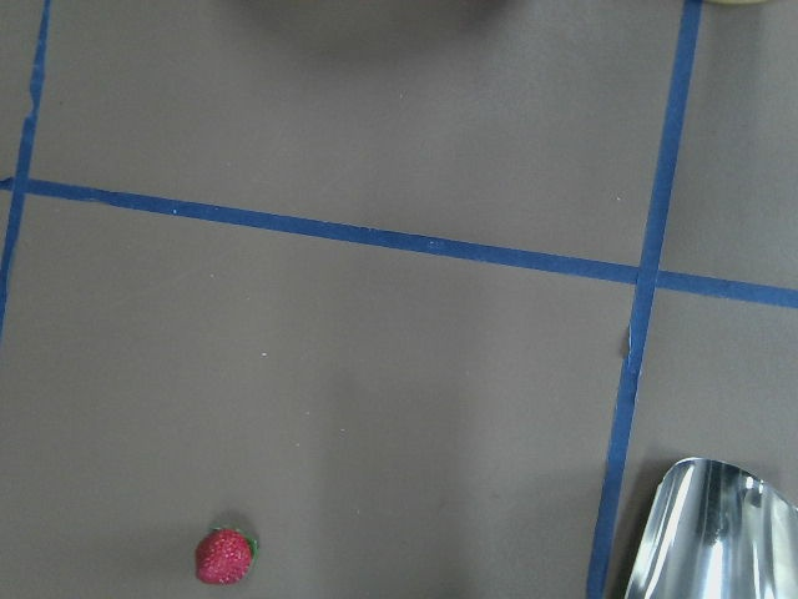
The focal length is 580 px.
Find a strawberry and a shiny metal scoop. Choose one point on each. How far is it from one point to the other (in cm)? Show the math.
Strawberry: pixel (226, 554), depth: about 33.3 cm
Shiny metal scoop: pixel (721, 529), depth: about 31.1 cm
Gap in the image plane: about 27.5 cm
Depth gap = 33.3 - 31.1 = 2.2 cm
Distance = sqrt(gap in the image plane^2 + depth gap^2) = sqrt(27.5^2 + 2.2^2) = 27.6 cm
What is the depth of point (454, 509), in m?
0.338
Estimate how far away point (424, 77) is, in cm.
34.4
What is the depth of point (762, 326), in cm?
31.6
